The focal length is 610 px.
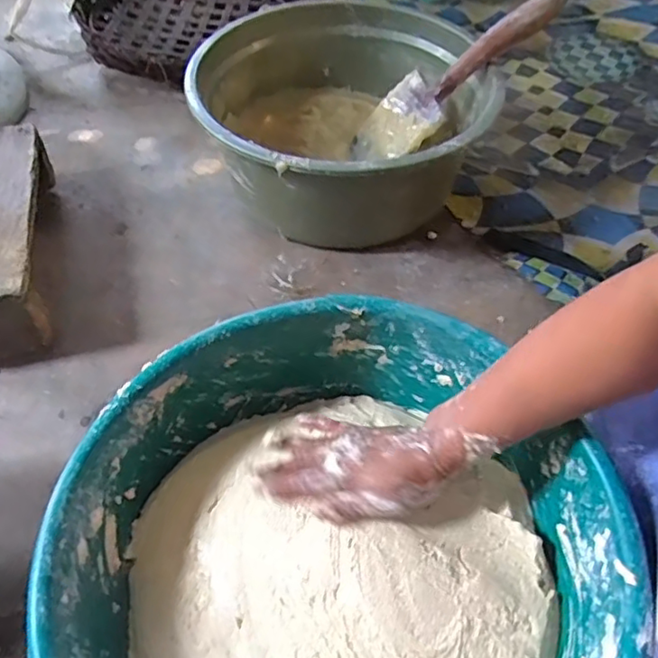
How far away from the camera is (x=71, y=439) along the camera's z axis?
2.264 ft

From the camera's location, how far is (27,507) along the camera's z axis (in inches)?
25.20

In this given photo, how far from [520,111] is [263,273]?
1.964 feet

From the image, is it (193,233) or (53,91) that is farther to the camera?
(53,91)

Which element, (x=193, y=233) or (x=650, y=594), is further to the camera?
(x=193, y=233)

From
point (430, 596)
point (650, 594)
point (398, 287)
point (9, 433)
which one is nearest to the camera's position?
point (650, 594)

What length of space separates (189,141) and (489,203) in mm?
526

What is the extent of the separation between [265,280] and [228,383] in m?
0.272

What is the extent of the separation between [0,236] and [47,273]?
108 millimetres

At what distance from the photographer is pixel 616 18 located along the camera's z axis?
1265 mm

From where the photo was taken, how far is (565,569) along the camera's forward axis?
510 millimetres

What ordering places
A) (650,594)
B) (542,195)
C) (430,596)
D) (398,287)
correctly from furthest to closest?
(542,195)
(398,287)
(430,596)
(650,594)

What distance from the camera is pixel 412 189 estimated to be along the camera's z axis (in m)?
0.825

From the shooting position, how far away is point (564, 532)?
51.6 centimetres

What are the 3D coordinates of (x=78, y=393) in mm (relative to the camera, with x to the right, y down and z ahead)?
(-300, 77, 726)

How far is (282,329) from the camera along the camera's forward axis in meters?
0.574

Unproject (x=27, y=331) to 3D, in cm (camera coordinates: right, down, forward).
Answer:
(-35.5, 0.4, 71.3)

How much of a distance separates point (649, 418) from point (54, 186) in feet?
2.962

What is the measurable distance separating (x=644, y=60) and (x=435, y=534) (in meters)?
1.092

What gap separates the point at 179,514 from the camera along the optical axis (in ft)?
1.776

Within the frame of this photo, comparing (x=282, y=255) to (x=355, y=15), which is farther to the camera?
(x=355, y=15)

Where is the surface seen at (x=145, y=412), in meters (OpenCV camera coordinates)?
(-0.161, 0.073, 0.530)

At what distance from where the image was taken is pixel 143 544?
53.8 centimetres
